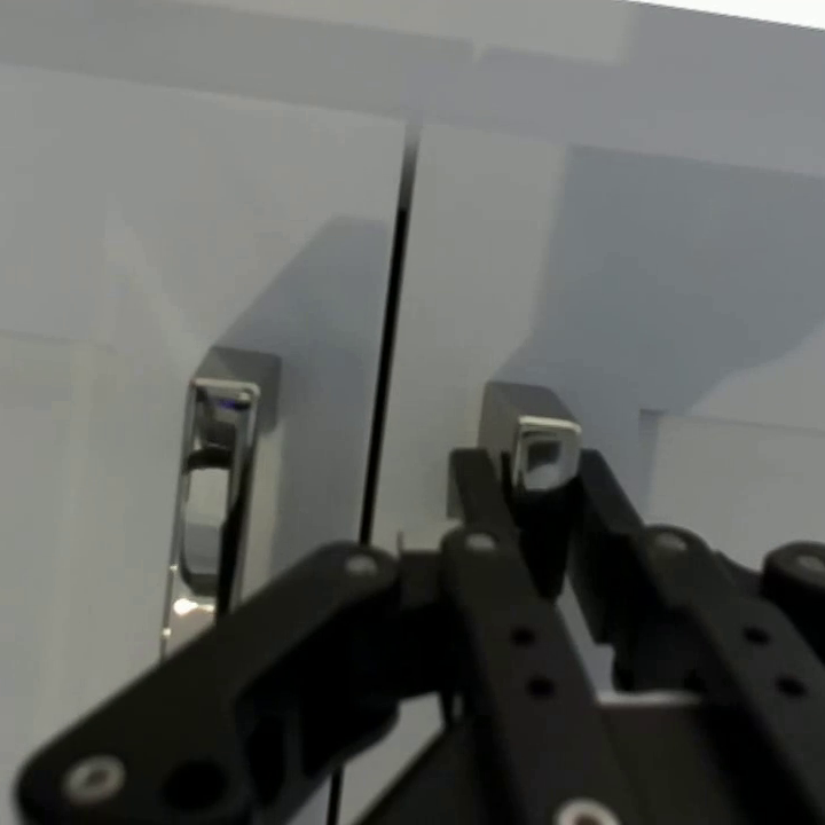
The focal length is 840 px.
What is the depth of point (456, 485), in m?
0.15
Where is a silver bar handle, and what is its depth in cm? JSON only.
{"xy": [238, 376], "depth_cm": 15.3}
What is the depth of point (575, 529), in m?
0.15
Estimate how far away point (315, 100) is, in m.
0.19
